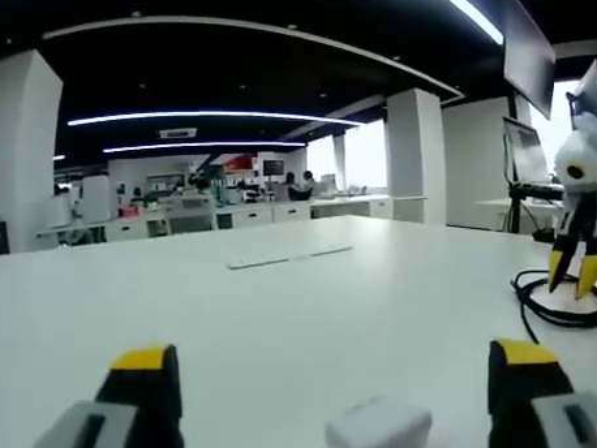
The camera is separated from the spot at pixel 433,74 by 11.7 ft.
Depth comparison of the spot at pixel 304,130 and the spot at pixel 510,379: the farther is the spot at pixel 304,130.
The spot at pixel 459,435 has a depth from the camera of 0.3 ft.
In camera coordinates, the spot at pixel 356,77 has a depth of 13.0 ft.
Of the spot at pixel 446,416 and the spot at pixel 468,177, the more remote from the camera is the spot at pixel 468,177.
